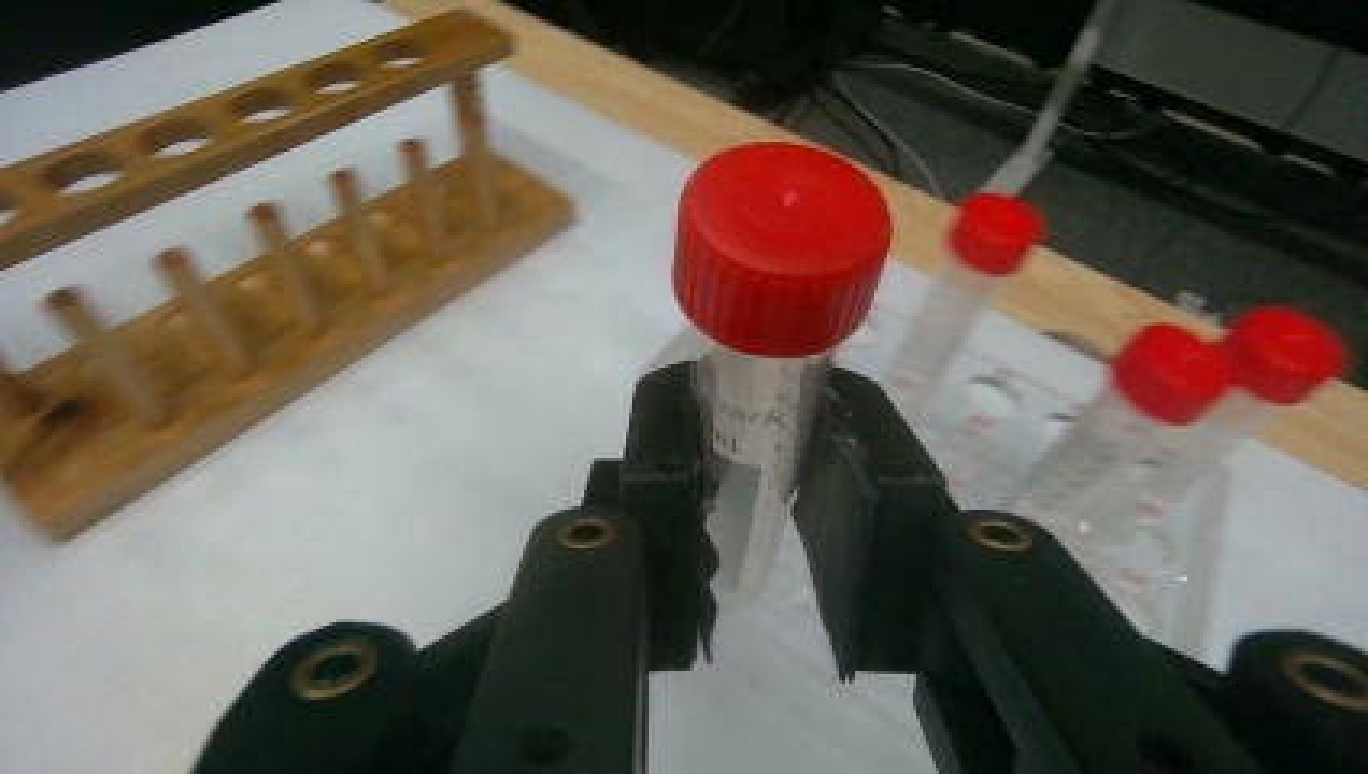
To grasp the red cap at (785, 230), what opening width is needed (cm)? 1.6
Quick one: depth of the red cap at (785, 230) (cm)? 5.4
